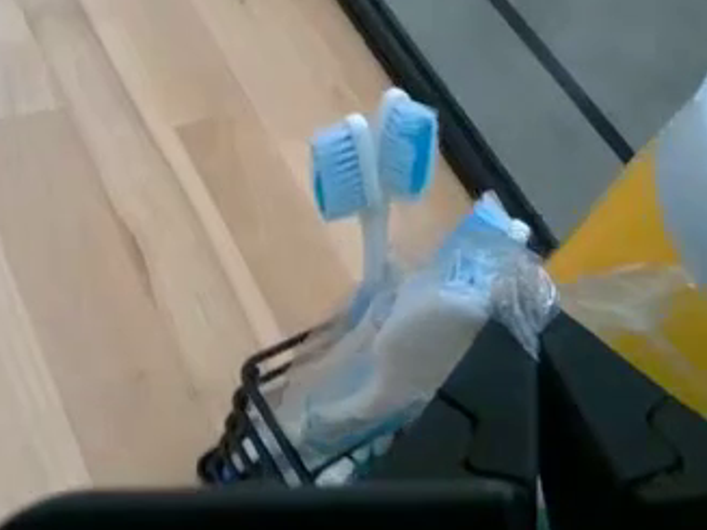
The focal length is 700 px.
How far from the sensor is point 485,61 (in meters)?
1.852

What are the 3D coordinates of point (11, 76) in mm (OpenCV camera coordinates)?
(-173, -98, 387)

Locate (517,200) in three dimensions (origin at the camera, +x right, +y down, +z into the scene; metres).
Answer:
(0.098, -0.039, 0.410)

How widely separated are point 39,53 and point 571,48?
1882 millimetres

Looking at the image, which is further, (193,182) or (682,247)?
(193,182)

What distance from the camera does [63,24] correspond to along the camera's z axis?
16.32 inches

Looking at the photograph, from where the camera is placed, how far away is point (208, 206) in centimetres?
37.5

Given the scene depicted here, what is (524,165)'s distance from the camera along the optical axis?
5.489 feet

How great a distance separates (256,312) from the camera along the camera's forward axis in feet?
1.149

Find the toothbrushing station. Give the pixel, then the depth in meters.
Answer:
(290, 418), 0.213 meters

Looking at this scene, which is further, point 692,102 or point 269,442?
point 269,442

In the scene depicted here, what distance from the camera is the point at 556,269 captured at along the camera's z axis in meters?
0.248

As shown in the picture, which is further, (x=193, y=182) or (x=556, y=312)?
(x=193, y=182)

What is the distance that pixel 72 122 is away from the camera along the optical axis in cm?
38.1

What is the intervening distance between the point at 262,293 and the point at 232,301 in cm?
1.5

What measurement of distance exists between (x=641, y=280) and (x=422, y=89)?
0.932 ft

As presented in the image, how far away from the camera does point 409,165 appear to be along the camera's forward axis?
0.182m

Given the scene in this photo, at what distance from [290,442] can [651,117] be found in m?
1.991
